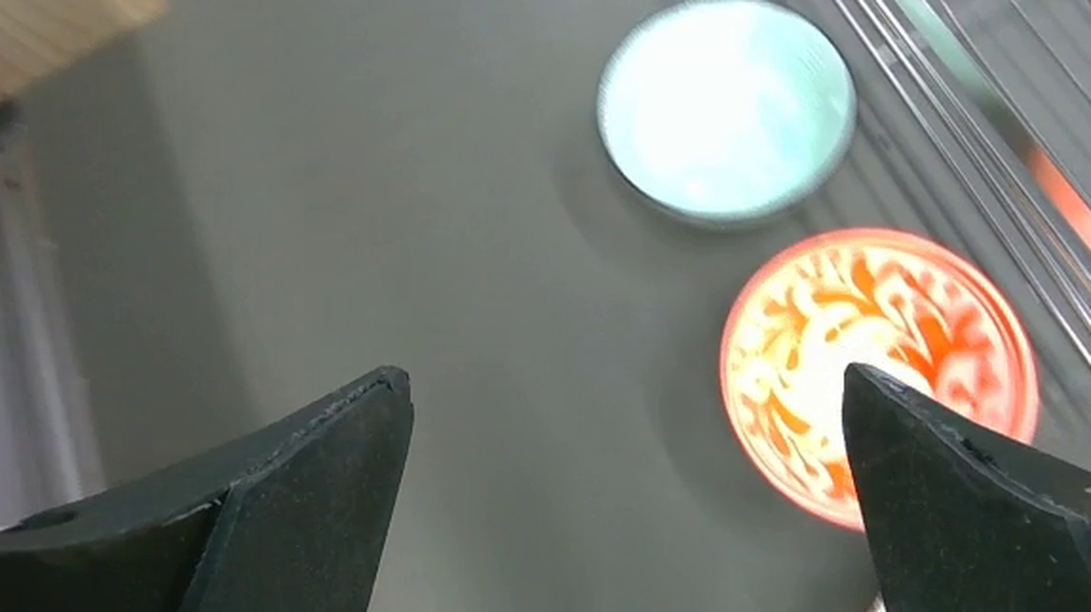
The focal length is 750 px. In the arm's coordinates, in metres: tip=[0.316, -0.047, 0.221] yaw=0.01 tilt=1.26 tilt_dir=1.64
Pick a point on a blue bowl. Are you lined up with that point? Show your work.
Blue bowl: at (728, 105)
Going straight down, the gripper lands at: (710, 497)
Offset right in the image ≈ 0.021 m
Offset up in the image ≈ 0.188 m
Image right, in the arm's axes = (cos(yaw), sin(yaw)) = (cos(0.01), sin(0.01)) = (1.000, 0.010)
Image up, in the arm's axes = (-sin(yaw), cos(yaw)) = (-0.010, 1.000)
Move = offset right × image right + offset up × image up = 0.021 × (1.000, 0.010) + 0.188 × (-0.010, 1.000) = (0.019, 0.188) m
Goal = tip + move = (0.316, -0.047) + (0.019, 0.188) = (0.335, 0.141) m
Length of the move = √(0.019² + 0.188²) = 0.189 m
Lined up (within 0.02 m)? 0.189 ≥ 0.02, so no
